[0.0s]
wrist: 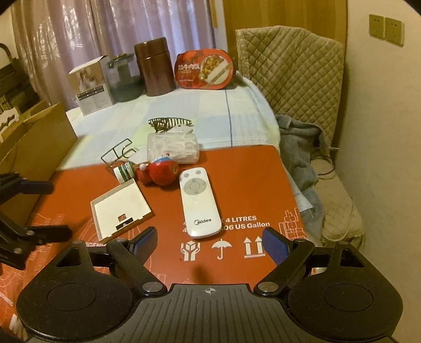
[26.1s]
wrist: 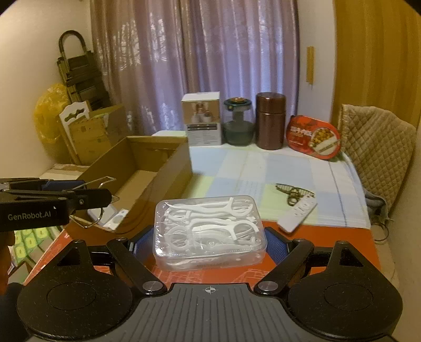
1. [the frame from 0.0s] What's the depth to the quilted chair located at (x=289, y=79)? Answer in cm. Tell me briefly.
Roughly 59 cm.
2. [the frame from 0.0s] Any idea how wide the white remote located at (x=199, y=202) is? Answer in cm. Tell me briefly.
Looks like 4 cm.
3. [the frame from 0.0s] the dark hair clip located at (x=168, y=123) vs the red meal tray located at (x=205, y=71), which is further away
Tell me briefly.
the red meal tray
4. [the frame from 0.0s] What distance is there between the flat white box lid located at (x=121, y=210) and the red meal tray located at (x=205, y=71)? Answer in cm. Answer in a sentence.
I get 48 cm.
